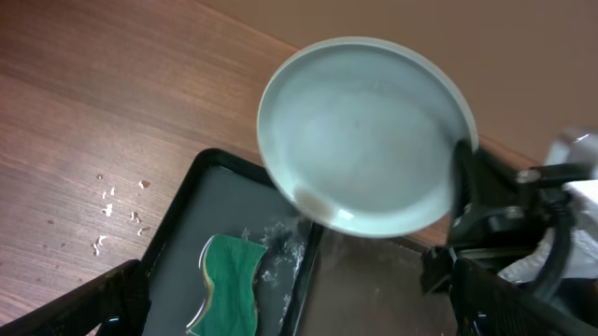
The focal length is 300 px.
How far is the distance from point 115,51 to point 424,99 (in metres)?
0.463

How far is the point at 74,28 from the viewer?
45.9cm

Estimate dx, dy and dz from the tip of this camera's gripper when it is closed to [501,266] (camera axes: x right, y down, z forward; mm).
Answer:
(107, 18, 63)

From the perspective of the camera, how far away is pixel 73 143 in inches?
15.44

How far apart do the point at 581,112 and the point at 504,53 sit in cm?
17.9

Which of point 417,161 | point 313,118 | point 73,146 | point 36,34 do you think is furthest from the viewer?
point 36,34

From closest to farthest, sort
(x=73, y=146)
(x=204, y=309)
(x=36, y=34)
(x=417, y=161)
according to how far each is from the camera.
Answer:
(x=417, y=161) < (x=204, y=309) < (x=73, y=146) < (x=36, y=34)

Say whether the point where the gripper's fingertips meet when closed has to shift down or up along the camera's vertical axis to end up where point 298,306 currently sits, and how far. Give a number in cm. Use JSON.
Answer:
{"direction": "down", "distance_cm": 13.8}

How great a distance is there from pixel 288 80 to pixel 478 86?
0.410 metres

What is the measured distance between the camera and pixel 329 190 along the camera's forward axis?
12.16 inches

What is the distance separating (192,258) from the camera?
0.372m

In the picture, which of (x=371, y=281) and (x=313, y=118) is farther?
(x=371, y=281)

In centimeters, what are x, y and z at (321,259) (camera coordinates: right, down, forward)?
(3.0, 12.5, 41.3)

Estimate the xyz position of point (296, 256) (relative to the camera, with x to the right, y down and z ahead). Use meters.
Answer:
(-0.004, 0.117, 0.406)

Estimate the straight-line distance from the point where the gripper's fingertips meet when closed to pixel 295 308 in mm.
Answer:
312

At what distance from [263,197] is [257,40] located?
0.968ft

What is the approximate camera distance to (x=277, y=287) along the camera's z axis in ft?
1.260

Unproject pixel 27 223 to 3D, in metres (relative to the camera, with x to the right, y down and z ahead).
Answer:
(-0.312, 0.063, 0.344)

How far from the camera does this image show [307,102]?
27.0cm

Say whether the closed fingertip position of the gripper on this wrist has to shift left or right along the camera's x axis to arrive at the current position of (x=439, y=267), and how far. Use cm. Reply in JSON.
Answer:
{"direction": "right", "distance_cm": 8.0}

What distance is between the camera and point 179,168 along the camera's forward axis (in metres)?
0.415

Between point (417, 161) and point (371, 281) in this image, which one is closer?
point (417, 161)

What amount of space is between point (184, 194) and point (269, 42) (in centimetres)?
32.1

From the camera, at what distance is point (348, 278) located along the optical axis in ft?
1.353

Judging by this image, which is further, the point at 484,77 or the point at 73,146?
the point at 484,77

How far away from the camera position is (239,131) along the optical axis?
1.516 feet

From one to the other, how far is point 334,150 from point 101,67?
0.386m
